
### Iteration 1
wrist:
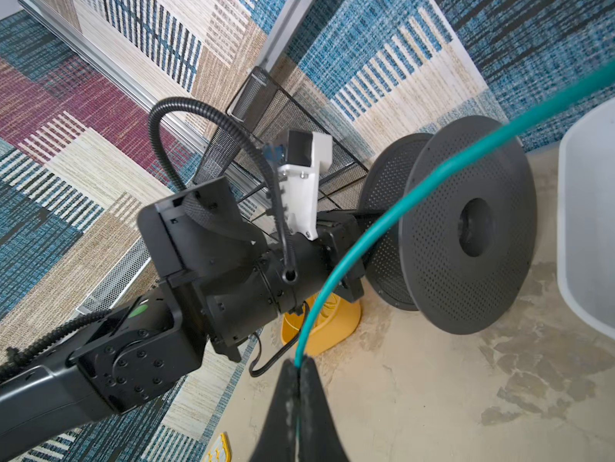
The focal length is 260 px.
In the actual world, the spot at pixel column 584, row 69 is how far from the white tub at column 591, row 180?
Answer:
15.2 cm
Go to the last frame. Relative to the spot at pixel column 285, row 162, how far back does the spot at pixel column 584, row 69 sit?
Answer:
10.5 cm
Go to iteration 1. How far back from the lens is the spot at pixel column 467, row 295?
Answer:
24.7 cm

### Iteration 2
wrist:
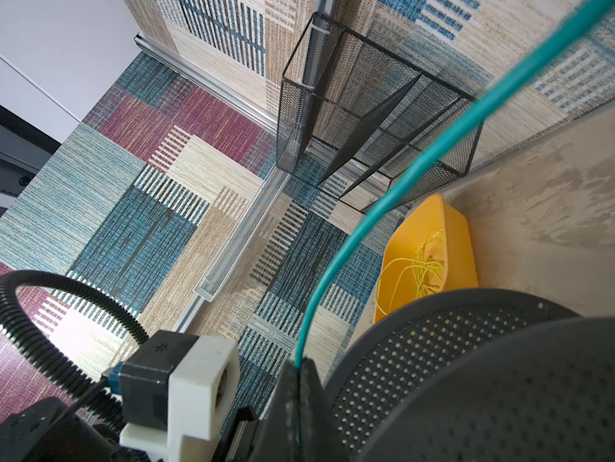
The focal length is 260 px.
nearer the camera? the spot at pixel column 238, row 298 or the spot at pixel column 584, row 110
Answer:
the spot at pixel column 584, row 110
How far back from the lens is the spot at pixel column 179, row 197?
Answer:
73.0 cm
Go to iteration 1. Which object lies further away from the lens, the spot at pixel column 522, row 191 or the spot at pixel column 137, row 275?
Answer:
the spot at pixel column 137, row 275

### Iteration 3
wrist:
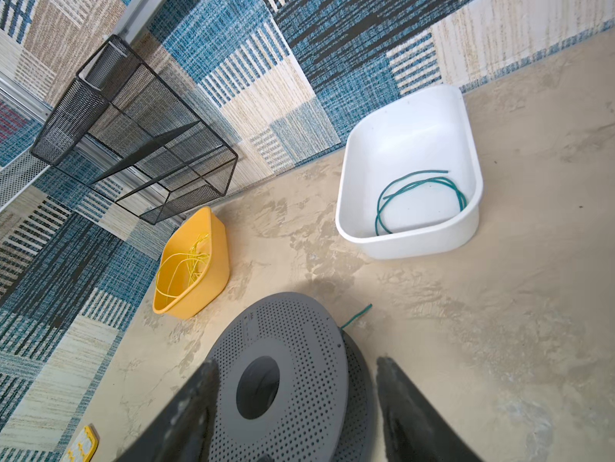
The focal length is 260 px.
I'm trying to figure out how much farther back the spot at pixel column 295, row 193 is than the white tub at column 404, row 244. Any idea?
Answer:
26.9 cm
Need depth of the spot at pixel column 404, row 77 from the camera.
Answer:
47.0 cm
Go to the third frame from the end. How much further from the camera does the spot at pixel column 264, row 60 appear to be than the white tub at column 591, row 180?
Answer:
16.2 cm
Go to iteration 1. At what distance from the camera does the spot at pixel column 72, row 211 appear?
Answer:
60.4 cm
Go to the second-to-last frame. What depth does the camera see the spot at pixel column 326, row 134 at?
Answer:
72.3 cm
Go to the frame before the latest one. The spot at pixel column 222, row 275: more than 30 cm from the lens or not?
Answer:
yes
